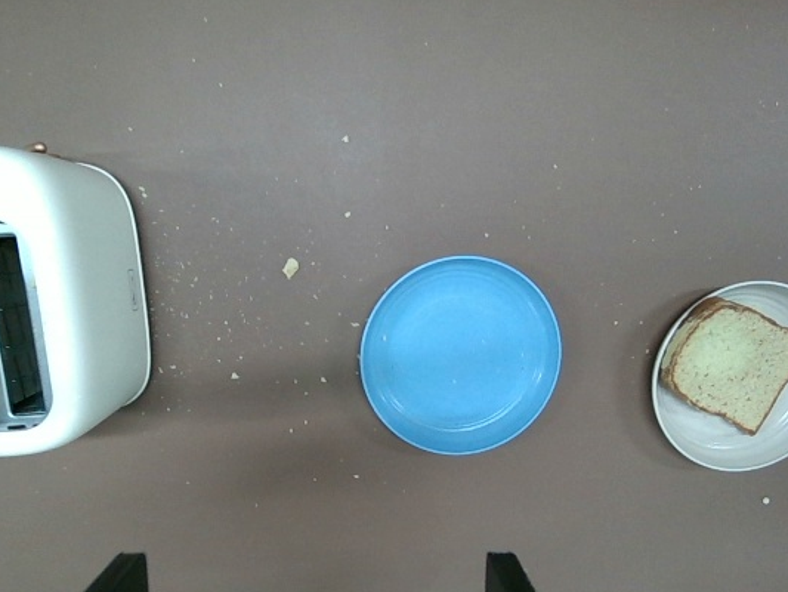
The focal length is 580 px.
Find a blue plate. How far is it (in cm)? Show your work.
Position in the image: (460, 348)
Opposite edges: (361, 355), (561, 355)
Size in the image = 561 - 361 = 200 px
True size ≈ 19.9 cm
Depth = focal length · true size / size in the image = 580 · 19.9 / 200 = 57.7 cm
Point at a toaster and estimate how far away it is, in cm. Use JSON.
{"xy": [40, 227], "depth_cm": 39.3}
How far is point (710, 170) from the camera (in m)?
0.563
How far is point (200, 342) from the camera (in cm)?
57.2
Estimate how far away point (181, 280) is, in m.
0.561
